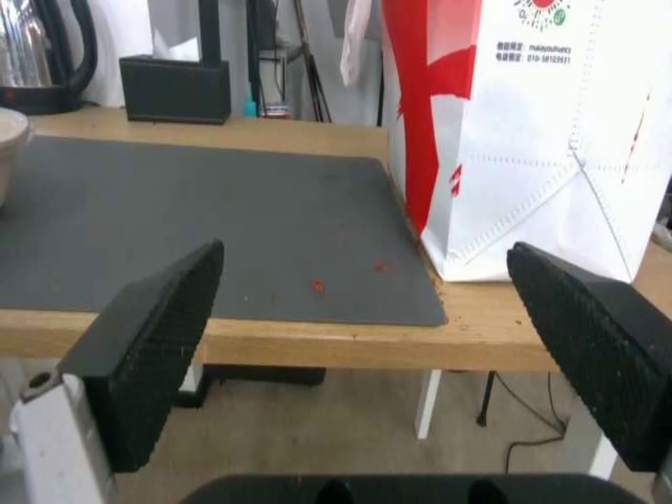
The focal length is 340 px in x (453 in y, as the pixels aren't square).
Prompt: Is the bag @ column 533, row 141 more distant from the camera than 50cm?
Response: no

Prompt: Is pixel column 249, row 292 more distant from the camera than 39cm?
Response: no

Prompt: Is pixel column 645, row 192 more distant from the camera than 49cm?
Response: no

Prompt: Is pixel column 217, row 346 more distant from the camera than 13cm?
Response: yes

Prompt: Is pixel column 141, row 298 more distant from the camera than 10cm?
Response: no

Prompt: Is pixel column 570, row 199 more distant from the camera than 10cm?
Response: yes

